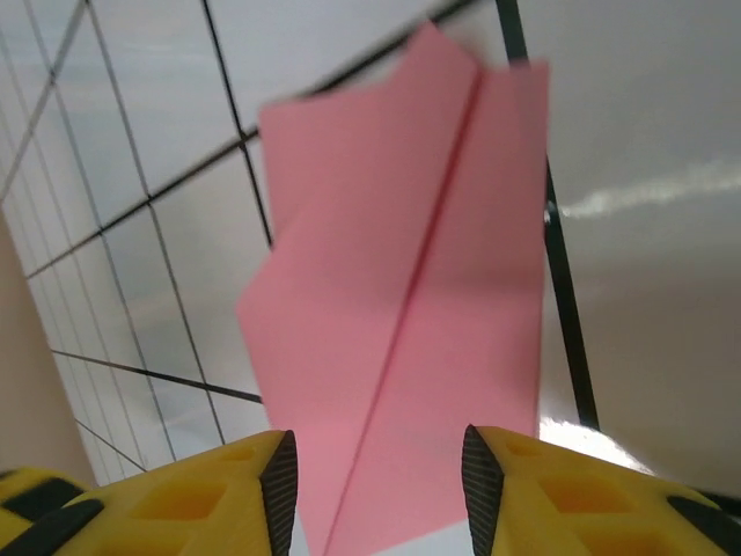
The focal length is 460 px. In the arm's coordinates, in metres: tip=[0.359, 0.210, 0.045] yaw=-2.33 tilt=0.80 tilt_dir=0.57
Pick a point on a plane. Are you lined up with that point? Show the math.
Plane: at (405, 291)
Spot straight below the gripper: (470, 392)
Error right in the image ≈ -0.020 m
Error up in the image ≈ 0.022 m
Image right, in the arm's axes = (cos(yaw), sin(yaw)) = (cos(-2.33), sin(-2.33)) = (-0.688, -0.725)
Image up, in the arm's axes = (-sin(yaw), cos(yaw)) = (0.725, -0.688)
Move = error right · image right + error up · image up = -0.020 · (-0.688, -0.725) + 0.022 · (0.725, -0.688) = (0.030, -0.001) m
Goal = tip + move = (0.359, 0.210) + (0.030, -0.001) = (0.389, 0.209) m
Distance to move = √(0.030² + (-0.001)²) = 0.030 m
Lined up (within 0.02 m)? 0.030 ≥ 0.02, so no
